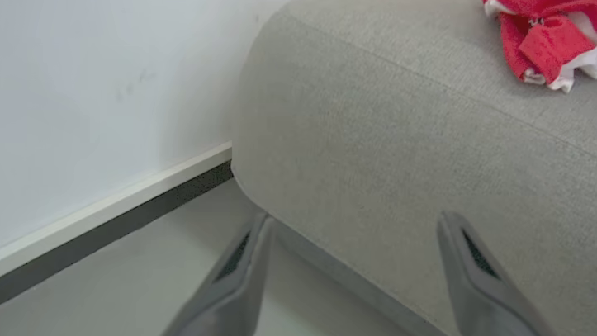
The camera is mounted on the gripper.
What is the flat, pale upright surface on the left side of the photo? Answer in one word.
Wall

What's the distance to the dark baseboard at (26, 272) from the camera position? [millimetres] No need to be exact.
466 mm

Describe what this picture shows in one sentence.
A two-fingered gripper is in front of a large grey padded piece of furniture beside a pale wall, with a crumpled red and white cloth item lying on top of it.

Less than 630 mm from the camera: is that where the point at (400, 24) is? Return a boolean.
true

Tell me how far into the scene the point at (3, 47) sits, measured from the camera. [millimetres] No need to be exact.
351 mm

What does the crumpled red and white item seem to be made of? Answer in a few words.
Soft fabric

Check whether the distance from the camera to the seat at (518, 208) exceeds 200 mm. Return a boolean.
true

